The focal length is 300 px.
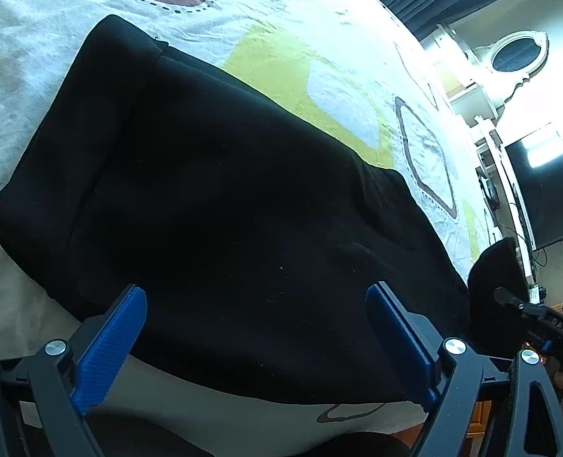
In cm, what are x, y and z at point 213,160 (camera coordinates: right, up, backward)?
(-3.4, 3.4, -14.5)

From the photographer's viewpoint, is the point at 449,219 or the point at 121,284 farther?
the point at 449,219

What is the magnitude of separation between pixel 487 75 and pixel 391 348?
320.4 cm

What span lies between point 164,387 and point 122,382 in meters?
0.02

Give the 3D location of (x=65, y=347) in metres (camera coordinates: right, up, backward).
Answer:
(-0.059, -0.035, -0.062)

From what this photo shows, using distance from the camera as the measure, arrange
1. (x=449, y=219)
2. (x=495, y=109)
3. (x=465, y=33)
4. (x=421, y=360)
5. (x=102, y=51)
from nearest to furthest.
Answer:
1. (x=421, y=360)
2. (x=102, y=51)
3. (x=449, y=219)
4. (x=495, y=109)
5. (x=465, y=33)

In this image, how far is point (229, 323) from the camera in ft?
0.47

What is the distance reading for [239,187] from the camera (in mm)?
155

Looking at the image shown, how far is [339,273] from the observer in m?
0.20

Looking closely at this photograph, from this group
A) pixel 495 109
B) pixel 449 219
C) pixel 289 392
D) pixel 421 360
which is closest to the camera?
pixel 421 360

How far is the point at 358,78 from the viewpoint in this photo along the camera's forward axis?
42.3 cm

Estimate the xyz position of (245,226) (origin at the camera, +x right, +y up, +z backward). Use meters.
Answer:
(-0.019, 0.001, -0.160)

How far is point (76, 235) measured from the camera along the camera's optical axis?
0.10 metres

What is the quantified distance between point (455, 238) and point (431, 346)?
49.9cm

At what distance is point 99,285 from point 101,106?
8.4 centimetres

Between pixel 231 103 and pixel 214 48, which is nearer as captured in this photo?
pixel 231 103

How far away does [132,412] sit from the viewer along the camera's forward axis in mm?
132

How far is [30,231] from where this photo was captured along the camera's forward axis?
0.288ft

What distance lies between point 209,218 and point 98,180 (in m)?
0.06

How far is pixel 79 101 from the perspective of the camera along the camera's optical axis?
0.352 feet

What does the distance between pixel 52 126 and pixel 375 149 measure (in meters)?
0.34

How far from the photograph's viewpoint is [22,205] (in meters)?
0.09

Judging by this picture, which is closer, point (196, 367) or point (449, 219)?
point (196, 367)
